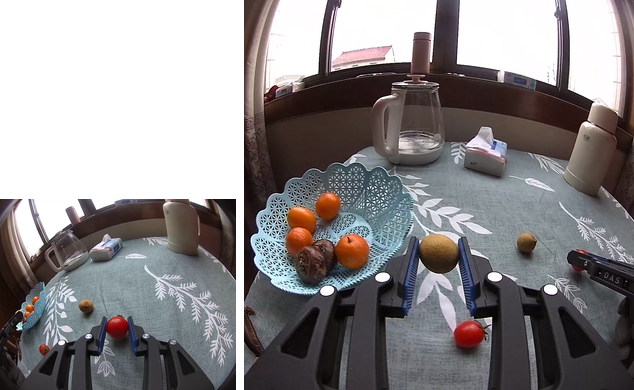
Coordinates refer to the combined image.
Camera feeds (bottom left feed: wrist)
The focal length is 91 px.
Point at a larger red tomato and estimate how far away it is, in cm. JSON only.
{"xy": [117, 327], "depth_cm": 10.4}
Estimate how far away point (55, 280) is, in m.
0.365
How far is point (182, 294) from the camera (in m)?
0.131
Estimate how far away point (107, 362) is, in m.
0.101
